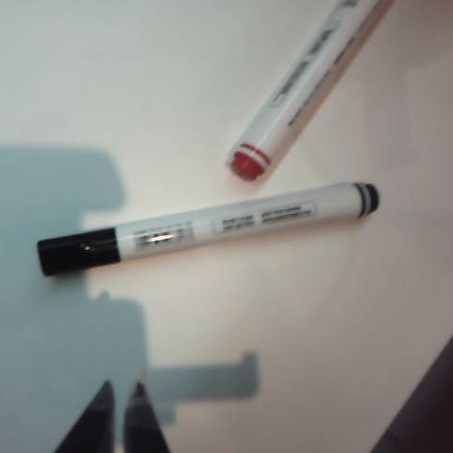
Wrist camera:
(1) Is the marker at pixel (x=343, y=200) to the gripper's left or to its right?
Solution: Should be right.
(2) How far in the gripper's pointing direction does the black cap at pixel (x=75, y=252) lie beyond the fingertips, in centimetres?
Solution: 7.8 centimetres from the fingertips.
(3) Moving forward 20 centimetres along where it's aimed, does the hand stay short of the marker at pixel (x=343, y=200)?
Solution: Nope
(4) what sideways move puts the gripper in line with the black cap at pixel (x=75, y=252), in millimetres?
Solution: Estimate: 27 millimetres to the left.
